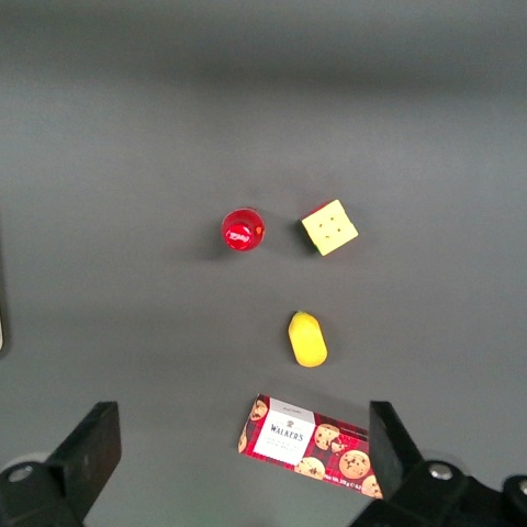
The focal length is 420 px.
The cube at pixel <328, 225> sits 43 cm from the gripper's fingertips.
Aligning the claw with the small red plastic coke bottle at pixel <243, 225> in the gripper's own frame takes 2 cm to the left and 6 cm up.
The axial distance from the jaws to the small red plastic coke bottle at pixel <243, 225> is 31 cm.
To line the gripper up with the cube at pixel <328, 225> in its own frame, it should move 9 cm to the right and 5 cm up.
